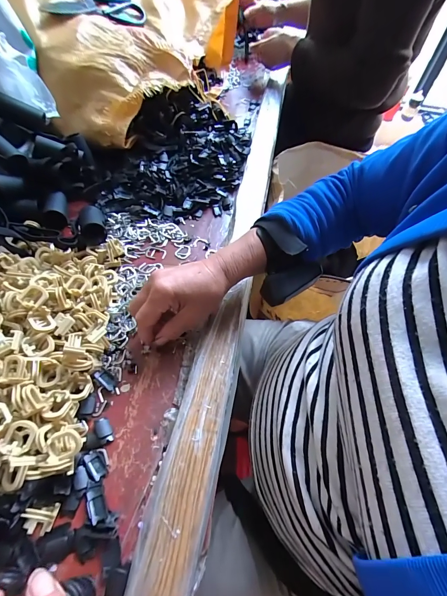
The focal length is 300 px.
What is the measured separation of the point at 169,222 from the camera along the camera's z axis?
1.453 feet

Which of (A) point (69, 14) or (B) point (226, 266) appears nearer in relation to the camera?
(B) point (226, 266)

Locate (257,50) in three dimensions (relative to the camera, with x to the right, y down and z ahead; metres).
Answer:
(0.079, -0.571, 0.705)

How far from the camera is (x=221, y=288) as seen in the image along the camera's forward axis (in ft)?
0.985

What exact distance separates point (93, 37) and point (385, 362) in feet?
2.119

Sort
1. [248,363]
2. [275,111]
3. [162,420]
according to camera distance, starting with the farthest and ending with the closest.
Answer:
[275,111] → [248,363] → [162,420]

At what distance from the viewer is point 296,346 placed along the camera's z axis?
1.053 feet

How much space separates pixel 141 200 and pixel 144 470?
0.351 m

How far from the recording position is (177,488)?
0.243m

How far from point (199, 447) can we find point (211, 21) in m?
0.784

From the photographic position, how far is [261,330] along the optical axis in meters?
0.456

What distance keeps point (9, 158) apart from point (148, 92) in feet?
0.772

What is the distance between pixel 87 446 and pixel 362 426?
0.778 feet

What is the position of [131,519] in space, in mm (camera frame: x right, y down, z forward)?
(-75, 180, 241)

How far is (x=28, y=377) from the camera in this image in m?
0.268

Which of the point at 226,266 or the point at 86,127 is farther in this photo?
the point at 86,127

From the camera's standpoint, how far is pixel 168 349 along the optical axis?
332 mm

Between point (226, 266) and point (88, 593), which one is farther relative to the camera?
point (226, 266)

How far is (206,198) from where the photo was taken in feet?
1.562

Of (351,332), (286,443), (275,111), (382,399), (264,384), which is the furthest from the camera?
(275,111)

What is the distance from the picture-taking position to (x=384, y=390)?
147mm

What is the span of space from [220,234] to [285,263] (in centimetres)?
15.3

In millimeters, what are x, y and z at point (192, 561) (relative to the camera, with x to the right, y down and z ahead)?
(-23, 195, 217)
